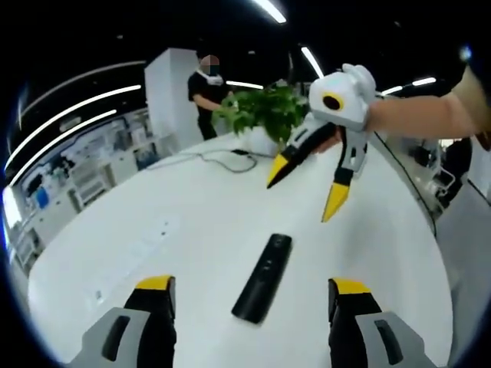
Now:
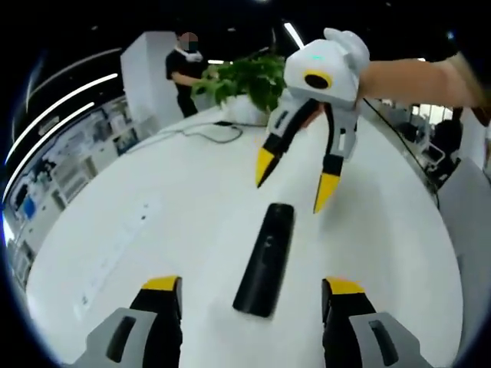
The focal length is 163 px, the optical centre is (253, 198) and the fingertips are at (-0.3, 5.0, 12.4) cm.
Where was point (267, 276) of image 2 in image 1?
[263, 291]
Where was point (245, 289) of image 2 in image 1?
[243, 299]
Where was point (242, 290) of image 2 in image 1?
[241, 300]
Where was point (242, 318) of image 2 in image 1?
[238, 324]
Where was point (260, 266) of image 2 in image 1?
[258, 284]
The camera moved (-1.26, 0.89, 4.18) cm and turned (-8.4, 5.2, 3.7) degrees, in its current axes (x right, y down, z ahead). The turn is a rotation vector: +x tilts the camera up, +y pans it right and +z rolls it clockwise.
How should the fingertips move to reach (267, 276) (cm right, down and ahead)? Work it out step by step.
Same point in image 1: (263, 291)
Lens distortion: too large to triangulate
Depth by eye: about 15.3 cm
Right of the camera: about 1.4 cm
Down from the camera: about 8.0 cm
From the fingertips = (right, down, depth) - fingertips = (1.4, 8.0, 15.3) - (-0.3, 5.0, 12.4) = (1.7, 3.0, 2.9) cm
Would closing now pinch that exact spot? no
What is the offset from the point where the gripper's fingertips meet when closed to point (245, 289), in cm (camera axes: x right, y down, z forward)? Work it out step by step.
Same point in image 1: (243, 299)
Lens distortion: too large to triangulate
Depth by eye: about 14.4 cm
Right of the camera: about -0.9 cm
Down from the camera: about 9.1 cm
From the fingertips = (right, down, depth) - fingertips = (-0.9, 9.1, 14.4) - (-0.3, 5.0, 12.4) = (-0.6, 4.1, 2.0) cm
Would closing now pinch that exact spot? no
